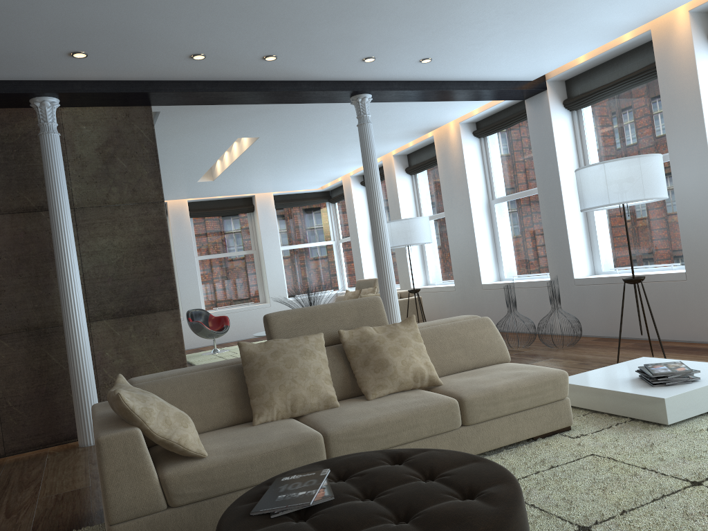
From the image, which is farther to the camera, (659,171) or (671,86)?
(671,86)

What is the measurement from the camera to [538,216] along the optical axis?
26.2ft

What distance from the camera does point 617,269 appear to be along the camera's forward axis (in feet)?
22.8

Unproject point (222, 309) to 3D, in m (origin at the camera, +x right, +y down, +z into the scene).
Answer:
(-2.78, 0.93, 12.95)

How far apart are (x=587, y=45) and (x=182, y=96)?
3.93 m

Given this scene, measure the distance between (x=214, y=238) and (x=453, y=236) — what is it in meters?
5.85

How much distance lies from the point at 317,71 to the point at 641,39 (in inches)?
127

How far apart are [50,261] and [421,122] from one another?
5.05 m

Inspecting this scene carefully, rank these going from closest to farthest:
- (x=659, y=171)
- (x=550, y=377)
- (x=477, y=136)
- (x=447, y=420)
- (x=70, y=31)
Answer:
(x=447, y=420) → (x=550, y=377) → (x=70, y=31) → (x=659, y=171) → (x=477, y=136)

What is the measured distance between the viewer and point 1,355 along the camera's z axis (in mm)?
5091

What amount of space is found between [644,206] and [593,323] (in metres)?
1.40

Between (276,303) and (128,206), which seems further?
(276,303)

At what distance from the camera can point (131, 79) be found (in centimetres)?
520

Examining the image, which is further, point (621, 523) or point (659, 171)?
point (659, 171)

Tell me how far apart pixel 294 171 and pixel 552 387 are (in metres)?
7.94

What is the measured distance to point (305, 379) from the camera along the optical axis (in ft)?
11.0

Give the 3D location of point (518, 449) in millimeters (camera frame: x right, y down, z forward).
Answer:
(913, 1021, 3409)

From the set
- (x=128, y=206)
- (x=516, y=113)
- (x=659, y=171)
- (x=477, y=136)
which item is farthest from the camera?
(x=477, y=136)

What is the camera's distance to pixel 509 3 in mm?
4723

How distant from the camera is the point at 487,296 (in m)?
8.66

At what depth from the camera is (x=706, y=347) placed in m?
5.52

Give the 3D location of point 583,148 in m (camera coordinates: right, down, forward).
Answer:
(2.70, -1.38, 7.20)

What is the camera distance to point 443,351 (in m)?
3.91
